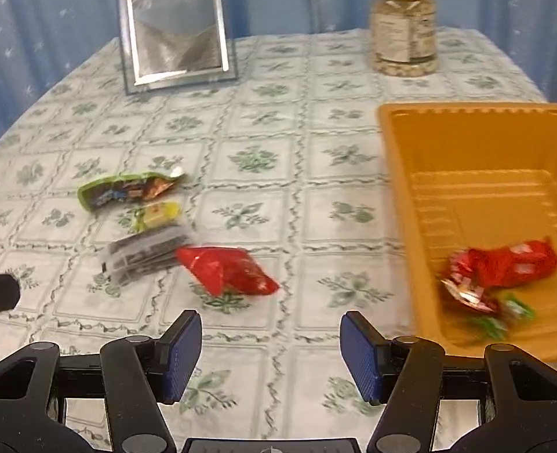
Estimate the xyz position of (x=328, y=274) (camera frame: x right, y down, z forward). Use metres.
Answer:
(0.038, 0.037, 0.331)

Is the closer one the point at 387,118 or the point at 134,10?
the point at 387,118

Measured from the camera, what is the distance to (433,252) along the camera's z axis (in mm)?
332

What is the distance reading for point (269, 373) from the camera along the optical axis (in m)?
0.273

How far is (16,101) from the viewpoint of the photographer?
3.159ft

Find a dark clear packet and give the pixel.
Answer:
(148, 253)

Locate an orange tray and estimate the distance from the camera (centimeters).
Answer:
[400,187], 29.9 centimeters

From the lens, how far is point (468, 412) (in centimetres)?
22.7

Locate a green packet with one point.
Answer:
(127, 189)

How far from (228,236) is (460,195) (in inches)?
8.50

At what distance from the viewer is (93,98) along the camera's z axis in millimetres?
654

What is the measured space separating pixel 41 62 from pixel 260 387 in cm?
99.9

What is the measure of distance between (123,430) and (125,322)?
10.85 inches

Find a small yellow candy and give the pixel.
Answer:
(156, 216)

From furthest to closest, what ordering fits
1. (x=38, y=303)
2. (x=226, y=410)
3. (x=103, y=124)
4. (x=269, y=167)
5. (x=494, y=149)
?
(x=103, y=124) → (x=269, y=167) → (x=494, y=149) → (x=38, y=303) → (x=226, y=410)

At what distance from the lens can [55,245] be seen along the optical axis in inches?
15.49

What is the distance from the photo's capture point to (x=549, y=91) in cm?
87.6

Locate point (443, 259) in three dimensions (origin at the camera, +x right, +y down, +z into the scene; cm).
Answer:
(13.0, 2.6, 32.5)

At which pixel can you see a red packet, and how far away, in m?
[229, 269], 0.295 m

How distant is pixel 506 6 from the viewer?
76.8 centimetres

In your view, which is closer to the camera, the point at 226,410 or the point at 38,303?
the point at 226,410

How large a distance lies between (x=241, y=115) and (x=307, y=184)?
0.168 m
